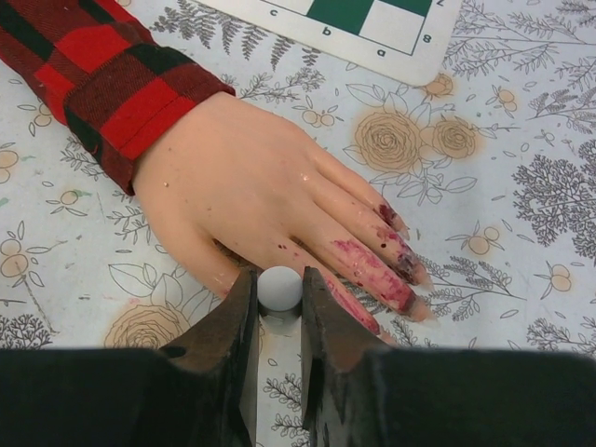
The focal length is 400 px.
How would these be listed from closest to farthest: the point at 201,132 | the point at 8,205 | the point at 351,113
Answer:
the point at 201,132 → the point at 8,205 → the point at 351,113

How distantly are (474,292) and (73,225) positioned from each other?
0.212 meters

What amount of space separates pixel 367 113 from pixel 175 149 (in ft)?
0.406

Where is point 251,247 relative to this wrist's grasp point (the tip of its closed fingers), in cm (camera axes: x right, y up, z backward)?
(-1.4, 1.0, -2.7)

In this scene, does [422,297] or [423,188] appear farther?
[423,188]

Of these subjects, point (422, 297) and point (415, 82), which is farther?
point (415, 82)

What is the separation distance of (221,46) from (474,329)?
0.220 meters

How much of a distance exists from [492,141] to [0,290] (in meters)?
0.282

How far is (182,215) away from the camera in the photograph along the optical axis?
0.180 m

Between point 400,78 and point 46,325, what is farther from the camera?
point 400,78

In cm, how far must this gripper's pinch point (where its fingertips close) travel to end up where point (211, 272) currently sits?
4.7

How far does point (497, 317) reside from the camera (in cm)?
21.1

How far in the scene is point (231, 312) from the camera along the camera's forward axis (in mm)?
100

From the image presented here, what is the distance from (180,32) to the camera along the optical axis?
0.252 meters

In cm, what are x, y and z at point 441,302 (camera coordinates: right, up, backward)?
(7.4, -4.1, -21.0)

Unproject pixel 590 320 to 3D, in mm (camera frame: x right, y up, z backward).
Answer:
(154, -51, -216)

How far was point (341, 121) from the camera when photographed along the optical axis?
24.2cm

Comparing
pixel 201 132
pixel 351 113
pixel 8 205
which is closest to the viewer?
pixel 201 132

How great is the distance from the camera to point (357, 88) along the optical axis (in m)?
0.252

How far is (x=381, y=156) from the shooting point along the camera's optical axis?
0.777 ft

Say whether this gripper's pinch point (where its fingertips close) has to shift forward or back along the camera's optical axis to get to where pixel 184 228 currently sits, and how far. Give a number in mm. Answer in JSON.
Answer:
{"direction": "forward", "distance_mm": 32}

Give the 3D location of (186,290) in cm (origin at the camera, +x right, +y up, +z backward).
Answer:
(-5.5, -3.3, -19.7)

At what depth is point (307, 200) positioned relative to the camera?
18.3cm

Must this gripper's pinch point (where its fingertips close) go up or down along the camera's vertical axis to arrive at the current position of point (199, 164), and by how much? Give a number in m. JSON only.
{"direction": "up", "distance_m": 0.046}

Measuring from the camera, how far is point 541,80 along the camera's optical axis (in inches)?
10.68

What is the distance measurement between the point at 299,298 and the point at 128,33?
6.11 inches

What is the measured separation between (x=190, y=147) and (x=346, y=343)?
0.126 metres
